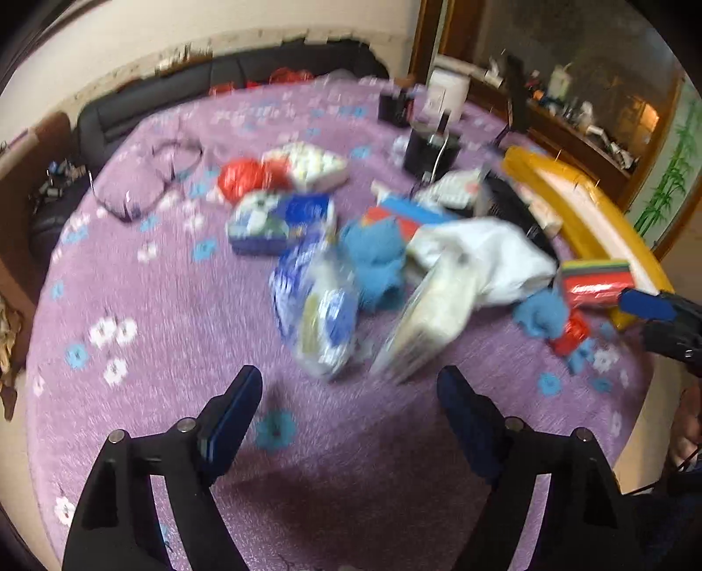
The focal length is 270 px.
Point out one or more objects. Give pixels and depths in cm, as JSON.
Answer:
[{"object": "pale wrapped pack", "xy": [432, 325], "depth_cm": 9.8}, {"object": "table", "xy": [154, 286], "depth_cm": 15.9}, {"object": "blue fuzzy cloth", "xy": [375, 259], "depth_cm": 14.6}, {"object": "blue-and-white plastic packet", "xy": [314, 303], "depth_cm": 11.6}, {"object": "white cloth", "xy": [483, 255], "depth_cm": 14.5}]

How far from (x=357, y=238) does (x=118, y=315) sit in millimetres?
176

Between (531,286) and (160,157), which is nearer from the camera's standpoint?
(531,286)

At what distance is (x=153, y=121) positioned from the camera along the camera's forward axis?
399 millimetres

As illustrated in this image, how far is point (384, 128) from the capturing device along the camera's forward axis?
1.207 feet

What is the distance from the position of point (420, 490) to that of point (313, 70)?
1.685 m

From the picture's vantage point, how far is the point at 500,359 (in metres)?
0.156

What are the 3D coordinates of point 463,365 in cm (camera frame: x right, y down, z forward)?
(7.0, 4.3, 15.1)

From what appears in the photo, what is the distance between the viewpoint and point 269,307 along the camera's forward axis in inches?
6.40

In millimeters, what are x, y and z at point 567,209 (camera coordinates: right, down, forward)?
(261, -104, 233)

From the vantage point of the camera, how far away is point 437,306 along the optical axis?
0.344 feet

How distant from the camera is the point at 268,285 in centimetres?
17.3

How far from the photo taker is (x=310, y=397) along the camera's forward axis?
13.2cm

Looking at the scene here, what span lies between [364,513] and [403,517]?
20 millimetres

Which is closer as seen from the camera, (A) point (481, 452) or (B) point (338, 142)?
(A) point (481, 452)

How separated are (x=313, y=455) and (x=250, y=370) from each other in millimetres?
52

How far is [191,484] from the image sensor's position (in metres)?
0.045

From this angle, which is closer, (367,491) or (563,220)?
(367,491)
